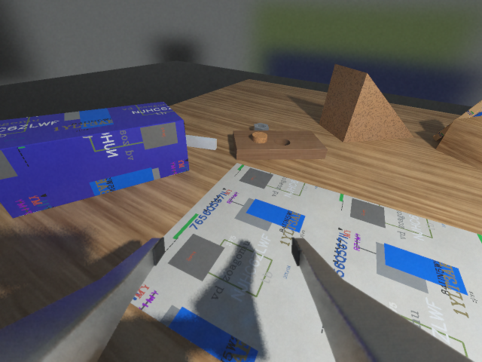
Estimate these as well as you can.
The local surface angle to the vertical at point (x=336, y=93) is 0°.
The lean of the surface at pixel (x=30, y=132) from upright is 90°.
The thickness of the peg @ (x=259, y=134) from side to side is 2.4 cm.
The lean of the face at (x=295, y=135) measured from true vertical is 90°.
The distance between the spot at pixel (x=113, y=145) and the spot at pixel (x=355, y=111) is 35.6 cm.
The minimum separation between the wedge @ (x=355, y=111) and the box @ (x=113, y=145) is 27.6 cm.
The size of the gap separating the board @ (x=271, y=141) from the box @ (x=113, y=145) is 7.1 cm.
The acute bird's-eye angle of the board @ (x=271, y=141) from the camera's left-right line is 6°.
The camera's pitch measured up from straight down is 54°.
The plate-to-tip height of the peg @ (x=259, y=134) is 0.9 cm.
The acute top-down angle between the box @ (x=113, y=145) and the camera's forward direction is 56°.
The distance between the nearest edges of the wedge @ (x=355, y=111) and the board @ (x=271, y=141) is 5.7 cm.
